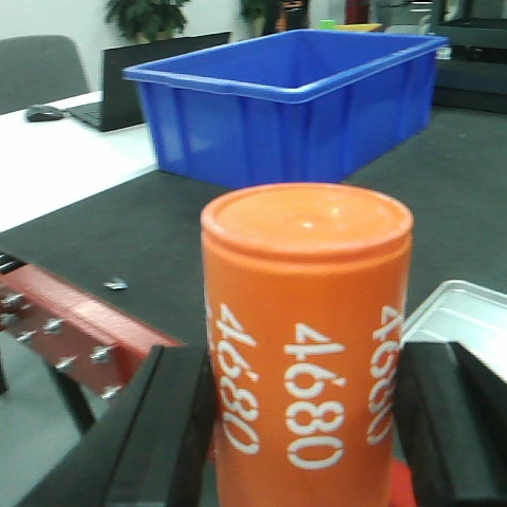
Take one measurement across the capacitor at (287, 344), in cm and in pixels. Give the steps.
True span ≈ 3.9 cm
Edges: (208, 344), (399, 344)
Span in the image = 399 − 208 = 191 px
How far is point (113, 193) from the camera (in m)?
0.85
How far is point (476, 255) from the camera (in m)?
0.64
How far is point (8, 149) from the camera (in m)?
1.11
